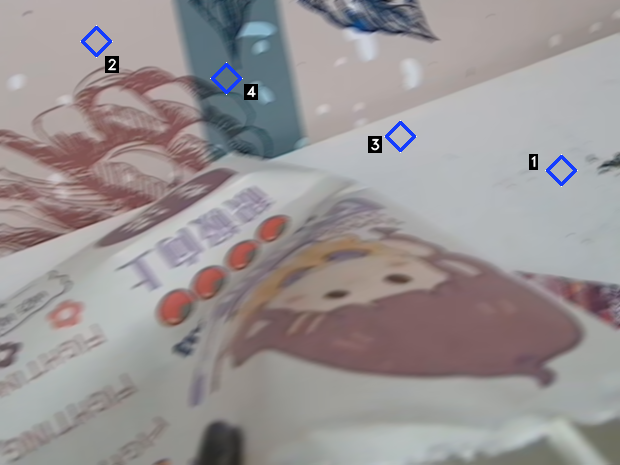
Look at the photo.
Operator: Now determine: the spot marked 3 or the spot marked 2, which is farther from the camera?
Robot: the spot marked 3
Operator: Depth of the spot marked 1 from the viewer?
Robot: 49.2 centimeters
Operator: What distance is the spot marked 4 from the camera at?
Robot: 49.2 centimeters
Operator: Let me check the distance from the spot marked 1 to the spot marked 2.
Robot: 36.3 centimeters
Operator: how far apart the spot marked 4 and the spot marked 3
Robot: 15.8 centimeters
